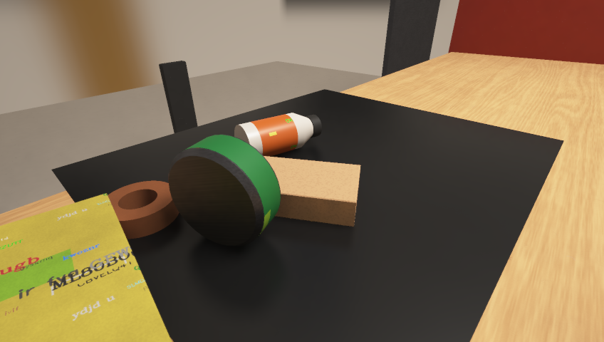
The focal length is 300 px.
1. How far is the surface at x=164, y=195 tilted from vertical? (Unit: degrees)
90
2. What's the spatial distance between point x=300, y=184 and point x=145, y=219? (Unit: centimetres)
13
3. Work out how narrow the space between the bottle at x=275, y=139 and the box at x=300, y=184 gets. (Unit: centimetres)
2
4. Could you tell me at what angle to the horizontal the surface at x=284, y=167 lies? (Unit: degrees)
0
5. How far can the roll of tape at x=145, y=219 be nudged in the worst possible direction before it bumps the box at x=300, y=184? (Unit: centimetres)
5
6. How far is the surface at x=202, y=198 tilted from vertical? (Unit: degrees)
0
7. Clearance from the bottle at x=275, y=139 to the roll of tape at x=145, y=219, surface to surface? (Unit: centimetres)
9
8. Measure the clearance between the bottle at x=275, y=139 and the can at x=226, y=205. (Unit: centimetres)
9
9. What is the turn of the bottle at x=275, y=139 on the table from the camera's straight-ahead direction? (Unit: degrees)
56
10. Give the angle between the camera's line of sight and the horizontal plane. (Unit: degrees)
29
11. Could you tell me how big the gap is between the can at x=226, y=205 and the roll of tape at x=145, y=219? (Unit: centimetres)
2
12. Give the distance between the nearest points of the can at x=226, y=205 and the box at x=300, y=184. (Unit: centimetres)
1
